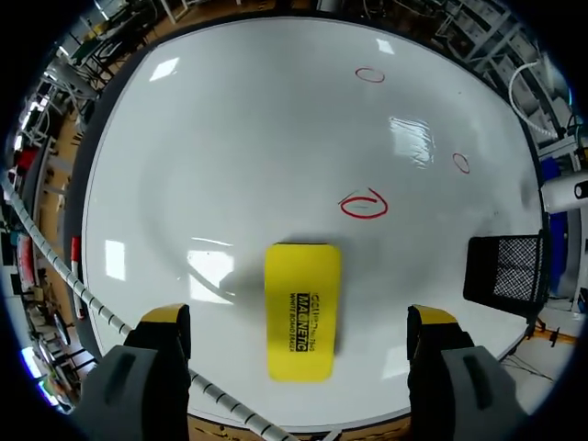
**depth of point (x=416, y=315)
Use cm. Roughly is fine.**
8

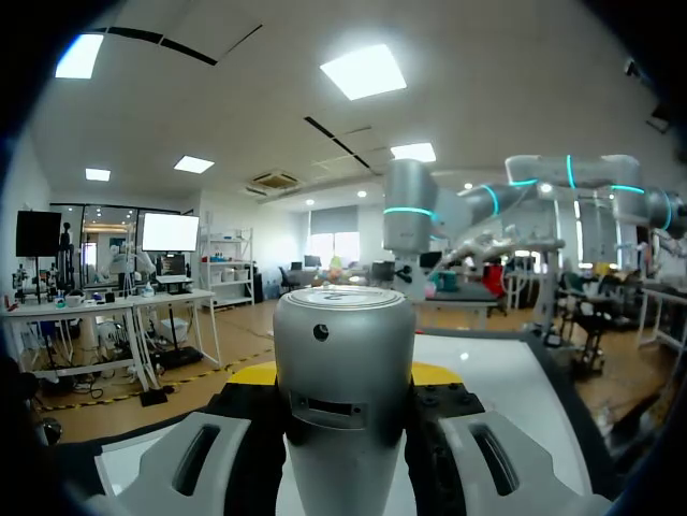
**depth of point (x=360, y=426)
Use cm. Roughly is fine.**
7

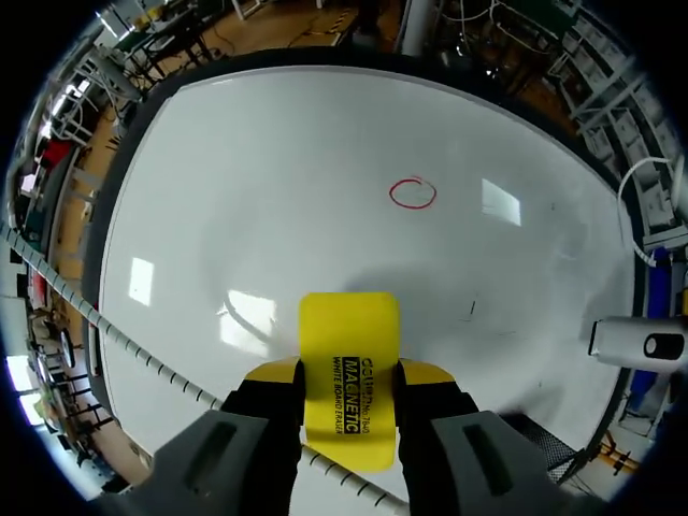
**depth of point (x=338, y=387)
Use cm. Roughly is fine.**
9

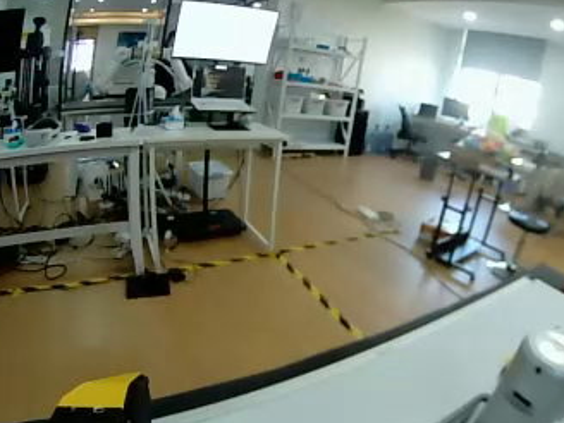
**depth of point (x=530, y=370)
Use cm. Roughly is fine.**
15

